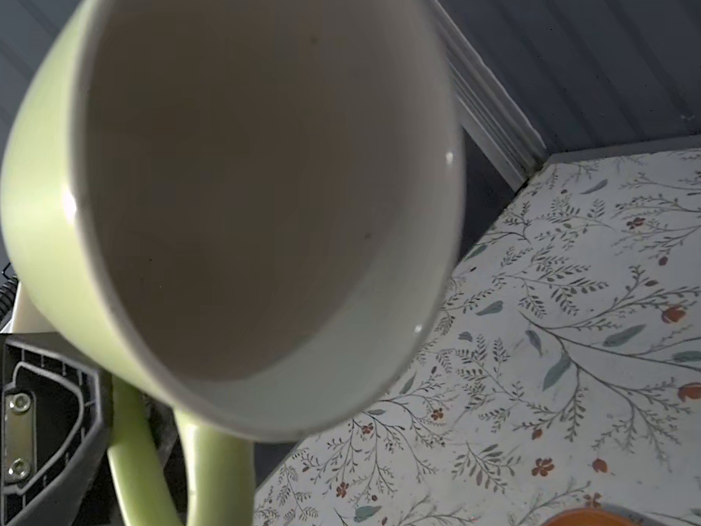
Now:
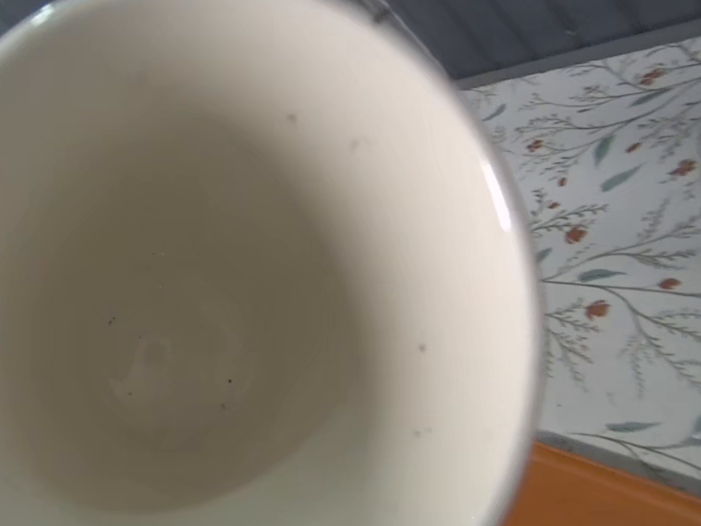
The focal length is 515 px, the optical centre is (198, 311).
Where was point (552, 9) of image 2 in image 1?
[667, 93]
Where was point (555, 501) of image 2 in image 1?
out of view
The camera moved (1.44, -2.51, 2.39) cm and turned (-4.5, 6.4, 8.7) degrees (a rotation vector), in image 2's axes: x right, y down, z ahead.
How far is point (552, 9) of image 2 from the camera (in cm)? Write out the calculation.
In image 1: (667, 93)
Lens distortion: small, but non-square pixels can throw off triangulation
Depth ≈ 52.8 cm
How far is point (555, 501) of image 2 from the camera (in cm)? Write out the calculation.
In image 1: out of view, so can't triangulate
Depth ≈ 32.5 cm
